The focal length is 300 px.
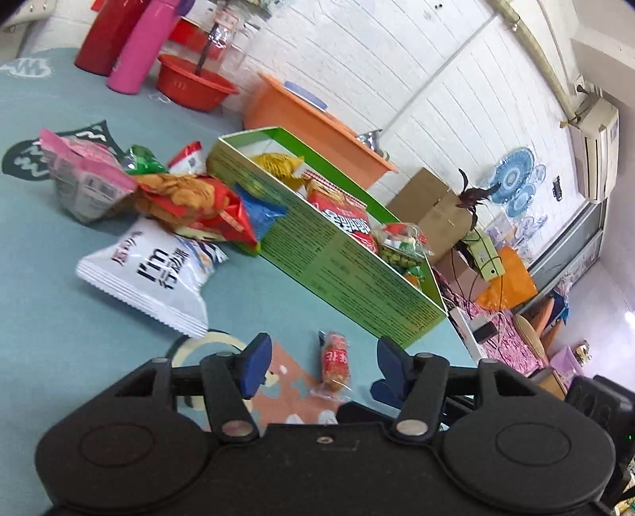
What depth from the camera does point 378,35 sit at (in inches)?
20.99

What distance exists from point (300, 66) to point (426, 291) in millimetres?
564

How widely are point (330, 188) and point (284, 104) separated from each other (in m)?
0.206

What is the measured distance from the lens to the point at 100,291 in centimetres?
13.5

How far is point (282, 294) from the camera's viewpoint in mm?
250

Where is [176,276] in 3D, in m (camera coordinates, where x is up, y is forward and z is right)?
(-0.002, 0.141, -0.077)

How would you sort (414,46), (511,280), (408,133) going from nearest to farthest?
(414,46) → (408,133) → (511,280)

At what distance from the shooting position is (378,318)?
28.4 centimetres

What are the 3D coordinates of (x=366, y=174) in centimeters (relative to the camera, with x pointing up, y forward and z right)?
(18.4, 53.7, 7.8)

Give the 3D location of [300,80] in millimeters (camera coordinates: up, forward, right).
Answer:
(442, 580, -57)

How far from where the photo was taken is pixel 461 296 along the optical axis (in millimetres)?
1023

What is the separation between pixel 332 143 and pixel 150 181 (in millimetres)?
369

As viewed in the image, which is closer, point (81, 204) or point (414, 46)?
point (81, 204)

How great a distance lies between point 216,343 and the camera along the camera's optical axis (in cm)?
17.1

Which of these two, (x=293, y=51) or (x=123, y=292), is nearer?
(x=123, y=292)

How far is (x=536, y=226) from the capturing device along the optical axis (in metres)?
1.427

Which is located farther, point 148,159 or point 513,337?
point 513,337

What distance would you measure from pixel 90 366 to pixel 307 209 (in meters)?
0.192

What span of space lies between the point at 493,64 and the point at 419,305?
89.1 centimetres

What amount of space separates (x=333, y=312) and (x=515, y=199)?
1.323m

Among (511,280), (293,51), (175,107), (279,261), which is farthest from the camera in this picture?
(511,280)

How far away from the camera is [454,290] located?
1001 mm

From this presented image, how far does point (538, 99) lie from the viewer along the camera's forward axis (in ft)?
2.524
